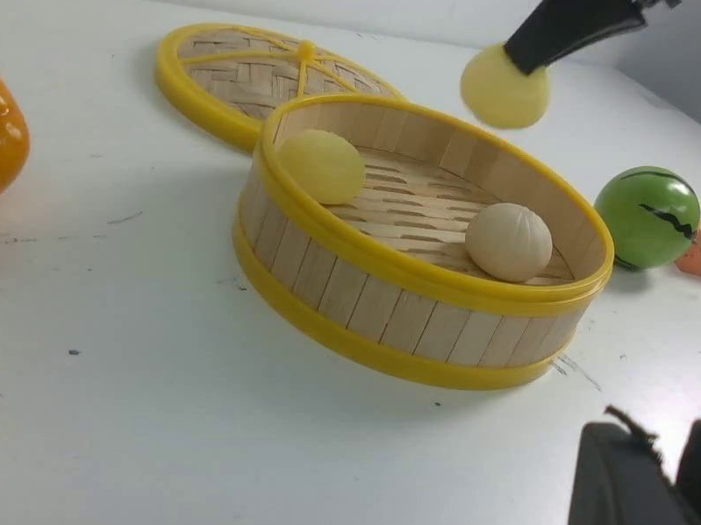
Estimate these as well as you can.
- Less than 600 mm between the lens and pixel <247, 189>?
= Yes.
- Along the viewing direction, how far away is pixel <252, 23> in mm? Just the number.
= 822
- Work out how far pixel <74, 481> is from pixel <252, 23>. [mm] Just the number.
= 617
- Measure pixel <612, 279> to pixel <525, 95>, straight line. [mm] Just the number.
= 173
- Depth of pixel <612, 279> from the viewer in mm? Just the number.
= 591
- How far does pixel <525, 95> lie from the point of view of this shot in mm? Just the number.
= 498
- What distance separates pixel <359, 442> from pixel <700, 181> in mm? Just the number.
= 643
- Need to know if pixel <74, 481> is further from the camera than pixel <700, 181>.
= No.
